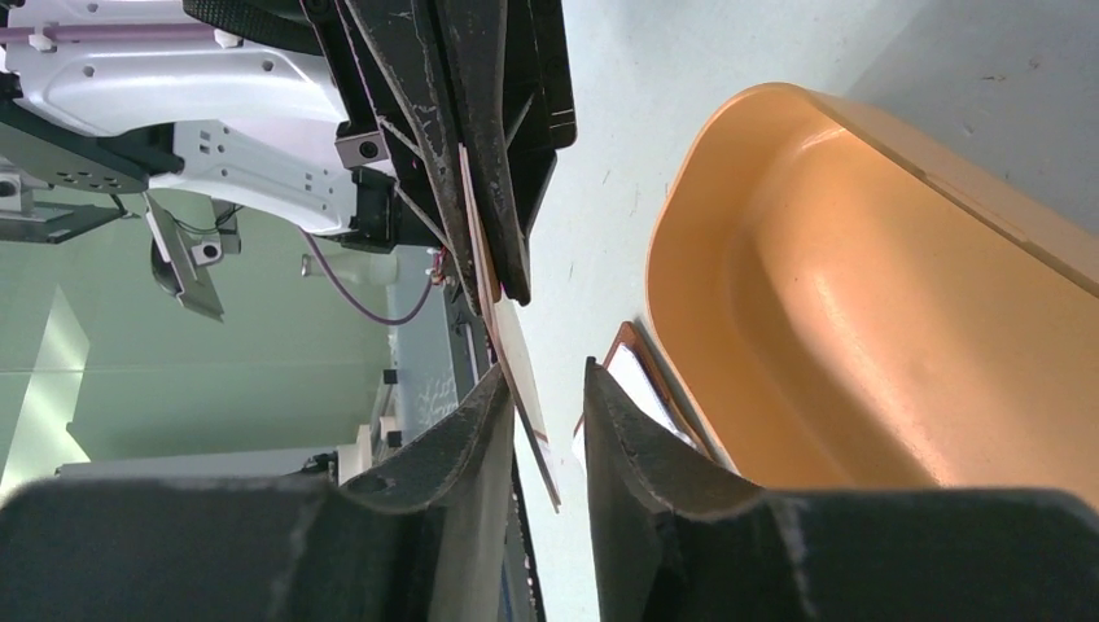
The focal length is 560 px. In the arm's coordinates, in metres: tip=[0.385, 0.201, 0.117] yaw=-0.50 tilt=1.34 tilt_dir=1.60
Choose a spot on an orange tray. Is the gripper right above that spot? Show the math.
Orange tray: pixel (871, 288)
Going straight down, the gripper lands at: (824, 373)
Error right in the picture ≈ 0.019 m
Error up in the picture ≈ 0.028 m
Picture right, in the arm's axes = (cos(yaw), sin(yaw)) = (cos(-0.50), sin(-0.50)) = (0.878, -0.479)
Picture up, in the arm's axes = (-sin(yaw), cos(yaw)) = (0.479, 0.878)
Move = error right × picture right + error up × picture up = 0.019 × (0.878, -0.479) + 0.028 × (0.479, 0.878) = (0.030, 0.015) m
New position = tip + move = (0.385, 0.201) + (0.030, 0.015) = (0.415, 0.216) m
Length of the move = √(0.030² + 0.015²) = 0.034 m
Lined up (within 0.02 m)? 0.034 ≥ 0.02, so no
